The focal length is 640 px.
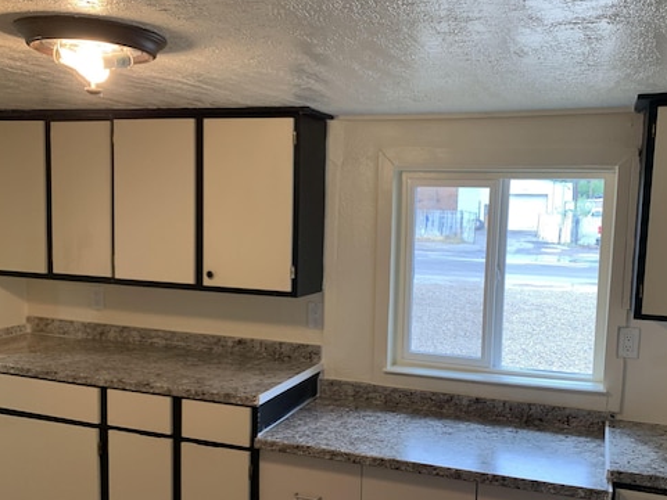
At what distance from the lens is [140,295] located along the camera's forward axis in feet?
11.1

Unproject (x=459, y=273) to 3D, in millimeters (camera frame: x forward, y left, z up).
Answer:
(2844, -568, -106)

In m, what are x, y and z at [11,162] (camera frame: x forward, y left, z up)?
(3.25, 1.56, 0.42)

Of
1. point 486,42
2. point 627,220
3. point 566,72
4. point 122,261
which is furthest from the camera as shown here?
point 122,261

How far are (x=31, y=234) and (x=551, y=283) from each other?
248cm

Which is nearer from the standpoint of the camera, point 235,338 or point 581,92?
point 581,92

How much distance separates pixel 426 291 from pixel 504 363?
475mm

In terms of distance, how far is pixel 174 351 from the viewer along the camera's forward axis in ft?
10.6

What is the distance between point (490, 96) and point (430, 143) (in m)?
0.51

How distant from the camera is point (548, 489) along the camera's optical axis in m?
2.05

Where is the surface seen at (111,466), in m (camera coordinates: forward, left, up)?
(2.73, 0.94, -0.92)

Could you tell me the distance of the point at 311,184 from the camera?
112 inches

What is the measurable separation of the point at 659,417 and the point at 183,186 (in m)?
2.24

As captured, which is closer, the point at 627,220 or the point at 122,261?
the point at 627,220

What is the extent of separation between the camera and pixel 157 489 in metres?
2.65

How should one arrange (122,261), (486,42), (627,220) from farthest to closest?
1. (122,261)
2. (627,220)
3. (486,42)

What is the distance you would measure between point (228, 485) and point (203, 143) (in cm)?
145

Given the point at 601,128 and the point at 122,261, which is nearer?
the point at 601,128

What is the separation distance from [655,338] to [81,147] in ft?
8.77

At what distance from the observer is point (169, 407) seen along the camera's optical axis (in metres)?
2.61

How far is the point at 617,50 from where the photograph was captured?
162 cm

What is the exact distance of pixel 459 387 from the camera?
2.76 metres

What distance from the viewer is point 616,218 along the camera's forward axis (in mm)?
2500
